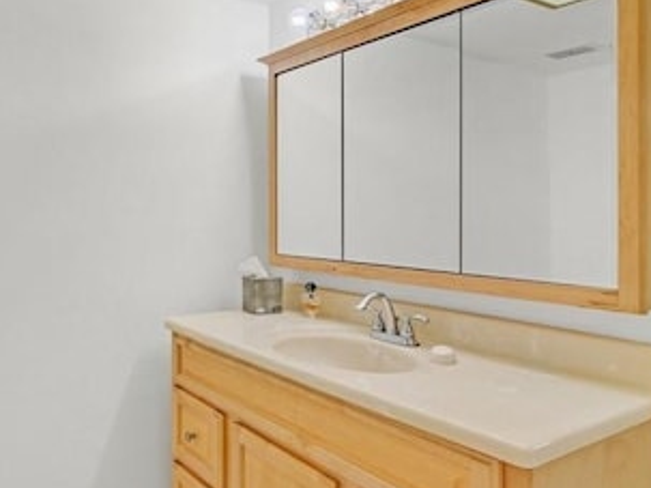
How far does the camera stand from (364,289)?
2153mm

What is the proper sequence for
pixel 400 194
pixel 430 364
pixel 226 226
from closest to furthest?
pixel 430 364 → pixel 400 194 → pixel 226 226

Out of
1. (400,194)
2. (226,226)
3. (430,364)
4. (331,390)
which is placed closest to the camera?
(331,390)

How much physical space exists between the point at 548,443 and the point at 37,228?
1.56 m

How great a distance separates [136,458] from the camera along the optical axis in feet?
6.96

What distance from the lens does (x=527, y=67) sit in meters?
1.61

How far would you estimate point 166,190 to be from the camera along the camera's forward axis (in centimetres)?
216

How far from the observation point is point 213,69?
2292mm

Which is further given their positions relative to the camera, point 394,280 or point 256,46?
point 256,46

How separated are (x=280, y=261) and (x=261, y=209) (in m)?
0.30

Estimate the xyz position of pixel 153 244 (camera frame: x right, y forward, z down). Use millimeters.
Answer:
(-662, 2139, 0)

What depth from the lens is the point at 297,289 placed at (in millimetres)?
2359

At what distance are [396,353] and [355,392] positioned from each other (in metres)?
0.49

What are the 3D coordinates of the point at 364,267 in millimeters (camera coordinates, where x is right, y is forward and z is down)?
(102, 2000, 73)

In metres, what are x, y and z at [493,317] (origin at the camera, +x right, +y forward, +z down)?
(0.43, 1.78, 0.20)

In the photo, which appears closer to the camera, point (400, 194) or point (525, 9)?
point (525, 9)

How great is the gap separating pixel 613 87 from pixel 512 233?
16.1 inches

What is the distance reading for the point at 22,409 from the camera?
1.82 metres

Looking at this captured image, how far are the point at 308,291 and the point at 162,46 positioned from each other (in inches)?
42.6

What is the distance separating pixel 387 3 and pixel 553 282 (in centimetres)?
98

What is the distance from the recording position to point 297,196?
2284 mm

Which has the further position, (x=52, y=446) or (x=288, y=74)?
(x=288, y=74)

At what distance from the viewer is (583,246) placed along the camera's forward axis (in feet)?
4.97
